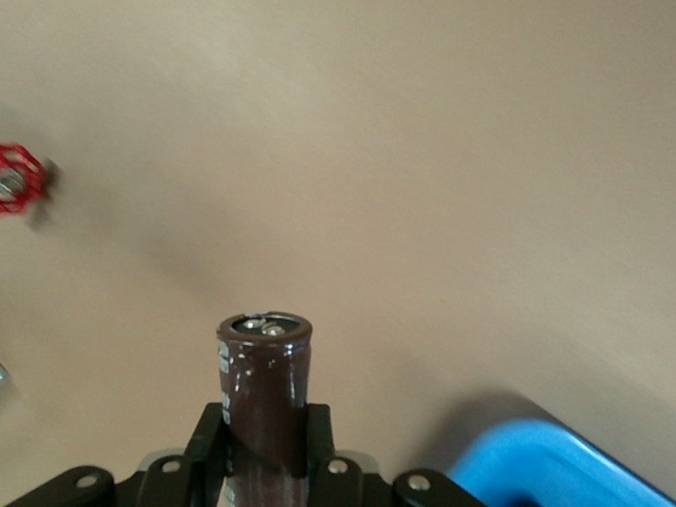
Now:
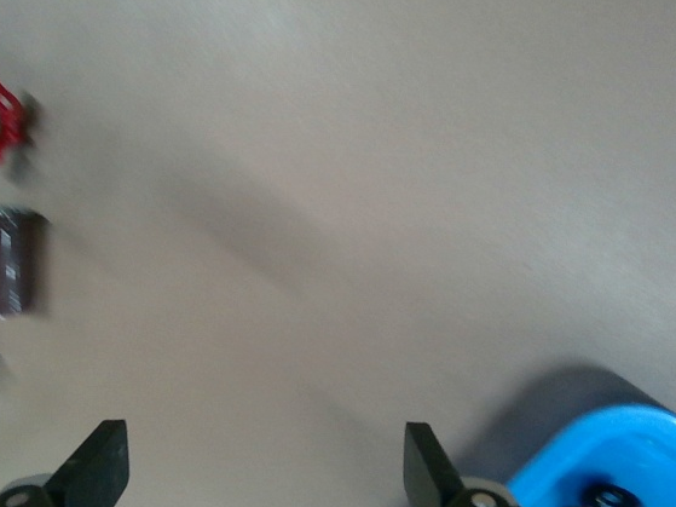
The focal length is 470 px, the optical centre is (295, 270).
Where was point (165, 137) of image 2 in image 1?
[152, 195]
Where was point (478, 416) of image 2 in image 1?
[410, 435]
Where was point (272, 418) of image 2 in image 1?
hidden
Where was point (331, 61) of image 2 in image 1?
[281, 138]
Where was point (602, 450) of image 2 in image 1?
[519, 468]
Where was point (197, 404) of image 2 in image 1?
[171, 421]
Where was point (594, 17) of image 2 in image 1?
[479, 107]
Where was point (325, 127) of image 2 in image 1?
[277, 188]
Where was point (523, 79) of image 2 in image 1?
[429, 152]
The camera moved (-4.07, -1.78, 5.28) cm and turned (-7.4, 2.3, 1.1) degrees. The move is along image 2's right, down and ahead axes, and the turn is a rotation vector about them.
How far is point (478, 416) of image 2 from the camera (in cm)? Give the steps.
Same point in image 1: (410, 435)
Lens distortion: small
Without the rotation = (410, 435) rotated by (7.4, -2.3, -1.1) degrees = (389, 366)
Parallax in x = 389 - 478 = -89 px
Pixels from centre = 389 - 295 = 94 px
Depth = (focal length * move right - pixels from centre * move ahead) / parallax = (470 * (-4.07) - 94 * 5.28) / (-89) = (-1912.9 - 496.32) / (-89) = -2409.22 / (-89) = 27.1 cm
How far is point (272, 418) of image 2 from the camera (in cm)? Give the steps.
Same point in image 1: hidden, so can't triangulate
Depth ~ 29.3 cm
